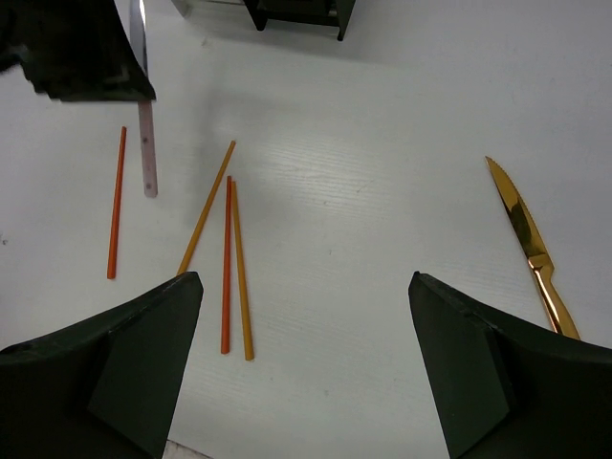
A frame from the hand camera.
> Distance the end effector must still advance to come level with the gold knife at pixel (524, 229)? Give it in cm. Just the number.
14
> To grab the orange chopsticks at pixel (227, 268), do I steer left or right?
left
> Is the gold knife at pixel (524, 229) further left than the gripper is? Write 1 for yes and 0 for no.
0
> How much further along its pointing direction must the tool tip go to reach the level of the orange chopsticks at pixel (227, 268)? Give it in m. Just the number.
0.14
